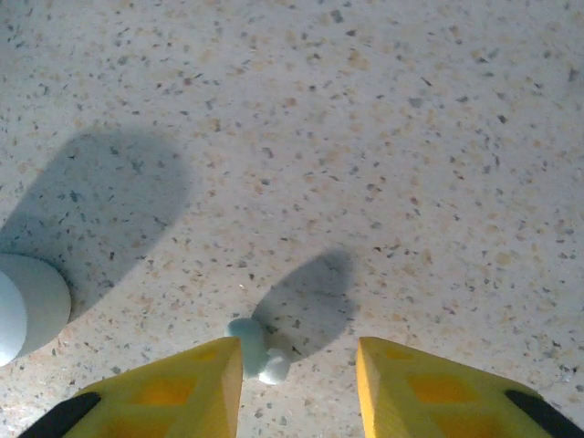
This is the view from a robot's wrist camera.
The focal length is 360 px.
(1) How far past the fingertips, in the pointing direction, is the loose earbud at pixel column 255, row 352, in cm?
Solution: Roughly 2.4 cm.
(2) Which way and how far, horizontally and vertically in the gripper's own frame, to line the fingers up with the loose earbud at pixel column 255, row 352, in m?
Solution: To line the gripper up with the loose earbud at pixel column 255, row 352 in its own frame, it should move 0.015 m to the left and 0.024 m down.
